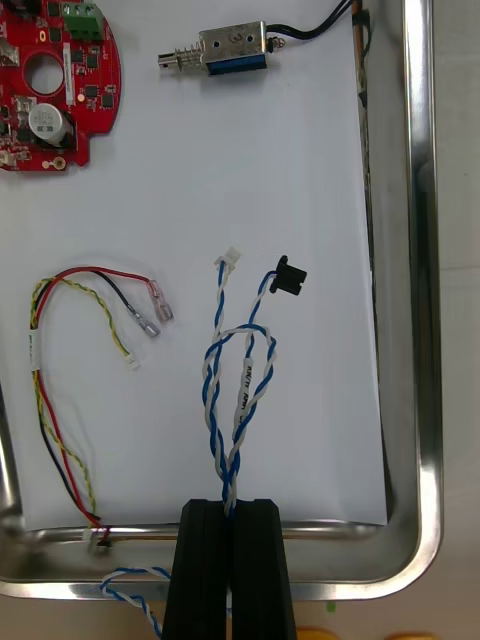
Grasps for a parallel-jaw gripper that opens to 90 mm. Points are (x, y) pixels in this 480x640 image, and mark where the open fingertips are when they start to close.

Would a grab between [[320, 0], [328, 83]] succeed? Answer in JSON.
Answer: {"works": false, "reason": "misses"}

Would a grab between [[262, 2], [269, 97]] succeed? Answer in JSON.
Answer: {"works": true}

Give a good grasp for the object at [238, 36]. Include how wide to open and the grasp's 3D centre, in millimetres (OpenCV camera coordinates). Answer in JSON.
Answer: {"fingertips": [[218, 16], [223, 97]], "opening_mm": 36, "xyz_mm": [-5, -123, 184]}

